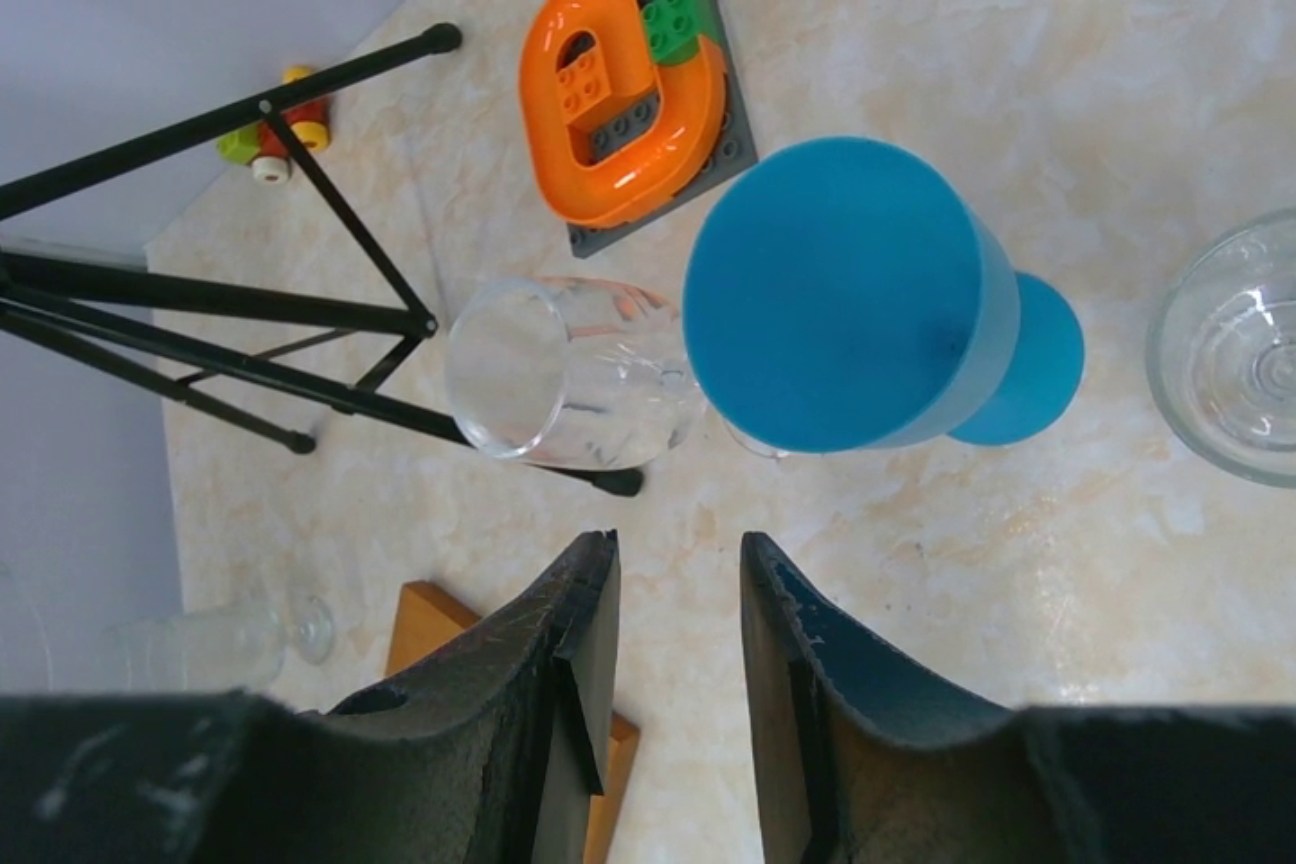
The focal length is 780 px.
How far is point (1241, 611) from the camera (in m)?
0.283
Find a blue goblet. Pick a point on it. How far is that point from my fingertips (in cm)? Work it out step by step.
Where the fingertips would meet: at (674, 545), depth ≈ 14.9 cm
Blue goblet: at (841, 297), depth ≈ 23.1 cm
Forward = object depth − fingertip depth = 23.1 − 14.9 = 8.2 cm
Right of the fingertips ≈ 4.7 cm
Down from the fingertips ≈ -6.2 cm
Distance = √(forward² + right² + down²) = √(8.2² + 4.7² + (-6.2)²) = 11.3 cm
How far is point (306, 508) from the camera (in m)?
0.658
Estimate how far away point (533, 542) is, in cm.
49.8
